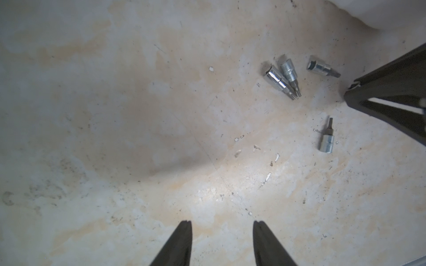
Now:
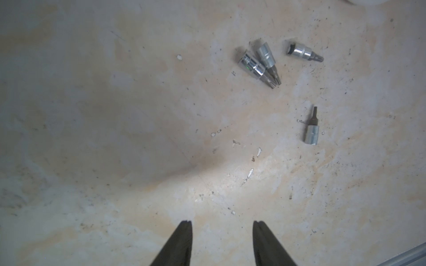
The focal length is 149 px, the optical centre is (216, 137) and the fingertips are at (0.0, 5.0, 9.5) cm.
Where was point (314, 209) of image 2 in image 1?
[326, 214]
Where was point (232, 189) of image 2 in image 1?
[250, 191]
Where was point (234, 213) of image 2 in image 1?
[250, 214]
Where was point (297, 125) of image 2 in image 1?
[313, 134]
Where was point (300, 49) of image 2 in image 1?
[320, 66]
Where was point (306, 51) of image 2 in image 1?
[326, 68]
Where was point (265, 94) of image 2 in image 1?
[285, 105]
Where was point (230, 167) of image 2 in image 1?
[249, 170]
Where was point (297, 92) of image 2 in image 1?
[315, 103]
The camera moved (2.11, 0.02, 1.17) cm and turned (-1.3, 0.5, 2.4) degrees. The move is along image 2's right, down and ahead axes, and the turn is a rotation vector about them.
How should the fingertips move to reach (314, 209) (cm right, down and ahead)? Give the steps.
Same point in image 1: (326, 214)
Lens distortion: small, but non-square pixels can throw off triangulation
Depth by eye ≈ 16.9 cm
Right of the camera ≈ 11.2 cm
Down from the camera ≈ 7.6 cm
Offset = (right, down, depth) − fingertips = (11.2, 7.6, 16.9) − (0.0, 5.0, 9.5) = (11.2, 2.6, 7.4) cm
Would closing now pinch that exact spot? no
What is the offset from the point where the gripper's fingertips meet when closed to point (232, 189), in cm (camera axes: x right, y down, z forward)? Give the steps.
Same point in image 1: (250, 191)
Lens distortion: small
Corrected for the turn = (250, 191) rotated by (1.3, -0.5, -2.4) degrees = (251, 186)
Parallax in x = 251 − 232 = 19 px
Pixels from centre = 251 − 216 = 35 px
Depth = (focal length × move right − pixels from centre × move ahead) ÷ parallax = (149 × 2.11 − 35 × 1.17) ÷ 19 = (314.39 − 40.95) ÷ 19 = 273.44 ÷ 19 = 14.4 cm
Right of the camera ≈ 1.5 cm
Down from the camera ≈ 4.6 cm
Offset = (right, down, depth) − fingertips = (1.5, 4.6, 14.4) − (0.0, 5.0, 9.5) = (1.5, -0.4, 4.9) cm
Would closing now pinch that exact spot? no
